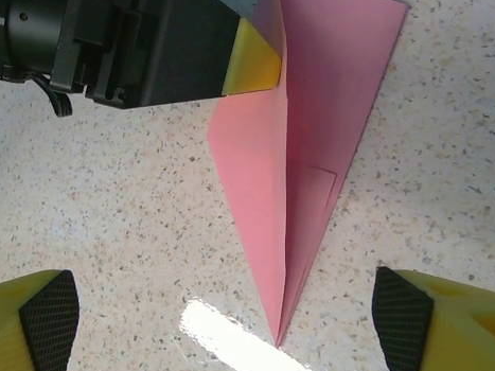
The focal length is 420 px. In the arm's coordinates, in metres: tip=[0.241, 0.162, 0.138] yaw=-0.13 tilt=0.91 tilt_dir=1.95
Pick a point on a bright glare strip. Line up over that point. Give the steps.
Bright glare strip: at (249, 351)
Going straight down, the gripper lands at: (369, 276)
Error right in the image ≈ -0.068 m
Error up in the image ≈ -0.039 m
Image right, in the arm's axes = (cos(yaw), sin(yaw)) = (cos(-0.13), sin(-0.13)) = (0.992, -0.130)
Image up, in the arm's axes = (-sin(yaw), cos(yaw)) = (0.130, 0.992)
Move = error right × image right + error up × image up = -0.068 × (0.992, -0.130) + (-0.039) × (0.130, 0.992) = (-0.073, -0.030) m
Target = tip + move = (0.241, 0.162) + (-0.073, -0.030) = (0.168, 0.132) m
Length of the move = √((-0.073)² + (-0.030)²) = 0.079 m
Lined up already (within 0.02 m)? 0.079 ≥ 0.02, so no
